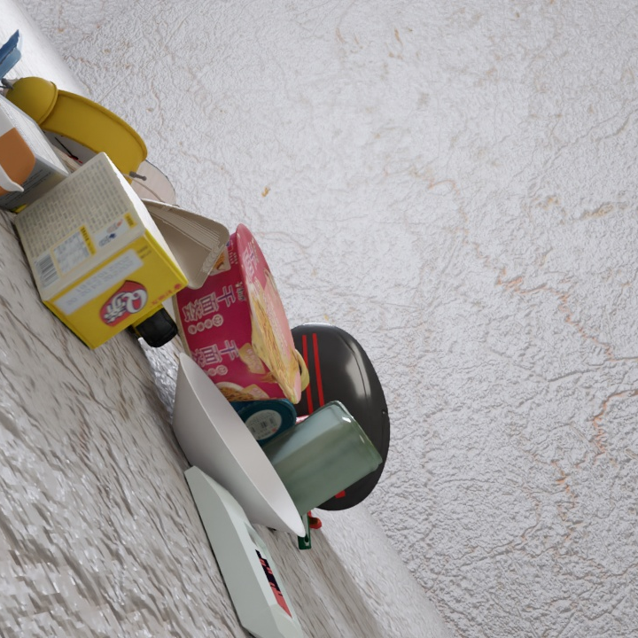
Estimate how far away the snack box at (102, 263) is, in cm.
56.3
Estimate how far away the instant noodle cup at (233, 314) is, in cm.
77.7
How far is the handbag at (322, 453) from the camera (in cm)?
78.6
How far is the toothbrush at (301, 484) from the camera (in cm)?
86.5
